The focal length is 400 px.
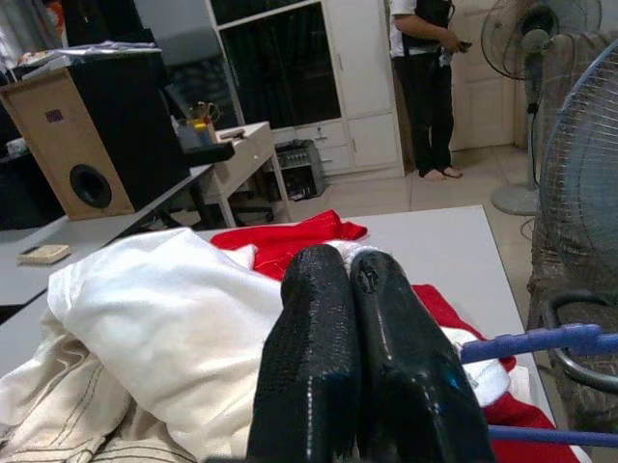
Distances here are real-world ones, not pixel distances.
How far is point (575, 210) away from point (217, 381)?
25.01 inches

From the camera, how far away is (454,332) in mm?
225

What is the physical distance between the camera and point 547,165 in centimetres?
63.6

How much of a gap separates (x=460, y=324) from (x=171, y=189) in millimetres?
906

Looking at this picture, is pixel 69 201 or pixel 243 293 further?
pixel 69 201

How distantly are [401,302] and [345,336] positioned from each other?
13 mm

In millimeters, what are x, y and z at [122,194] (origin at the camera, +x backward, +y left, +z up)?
(-915, 445, 100)

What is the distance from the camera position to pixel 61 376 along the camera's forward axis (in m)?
0.265

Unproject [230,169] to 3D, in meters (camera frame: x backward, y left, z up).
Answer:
(-1.292, 0.269, 0.222)

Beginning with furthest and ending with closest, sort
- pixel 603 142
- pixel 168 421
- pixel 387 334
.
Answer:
pixel 603 142 → pixel 168 421 → pixel 387 334

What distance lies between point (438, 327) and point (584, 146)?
63.1cm

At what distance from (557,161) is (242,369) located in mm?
620

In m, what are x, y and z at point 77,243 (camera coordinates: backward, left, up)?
(-0.842, 0.506, -0.014)

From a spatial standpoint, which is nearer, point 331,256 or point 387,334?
point 387,334

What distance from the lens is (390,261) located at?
0.083m

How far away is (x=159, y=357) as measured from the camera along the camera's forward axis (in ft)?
0.638

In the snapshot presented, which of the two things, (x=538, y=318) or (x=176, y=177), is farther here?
(x=176, y=177)

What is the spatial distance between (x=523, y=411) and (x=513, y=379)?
0.296 feet

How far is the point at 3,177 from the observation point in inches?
37.39

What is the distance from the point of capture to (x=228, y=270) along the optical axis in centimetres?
22.1

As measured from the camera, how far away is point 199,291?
212mm

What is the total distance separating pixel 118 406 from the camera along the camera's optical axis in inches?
8.97

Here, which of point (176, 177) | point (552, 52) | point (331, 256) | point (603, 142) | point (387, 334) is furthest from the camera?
point (176, 177)
